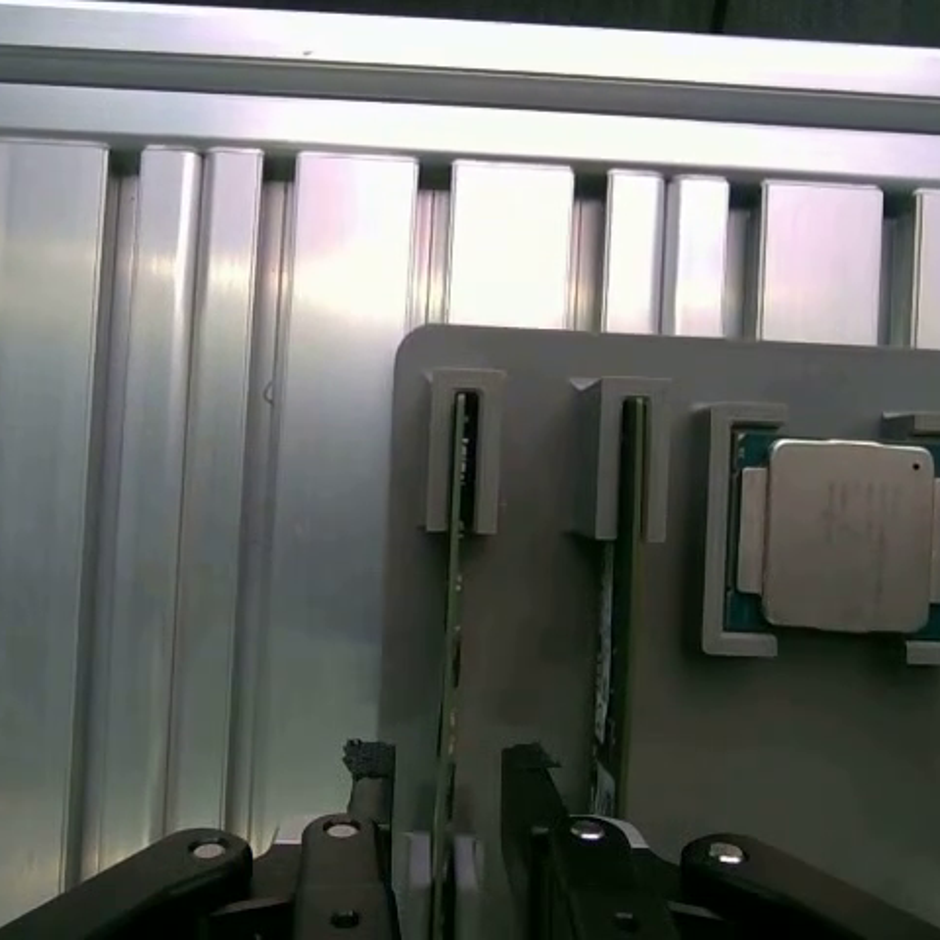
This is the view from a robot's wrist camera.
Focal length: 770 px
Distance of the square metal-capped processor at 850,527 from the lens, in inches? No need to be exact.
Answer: ~7 inches
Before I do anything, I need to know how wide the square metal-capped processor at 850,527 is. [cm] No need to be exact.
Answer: ~4 centimetres
